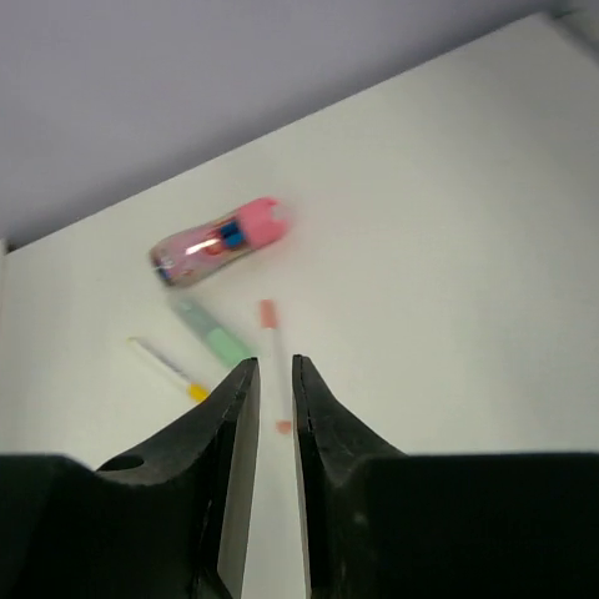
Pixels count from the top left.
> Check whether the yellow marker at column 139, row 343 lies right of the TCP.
nope
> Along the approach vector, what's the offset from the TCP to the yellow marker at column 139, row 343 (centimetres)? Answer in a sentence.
The forward offset of the yellow marker at column 139, row 343 from the gripper's fingertips along the tool axis is 18.8 centimetres.
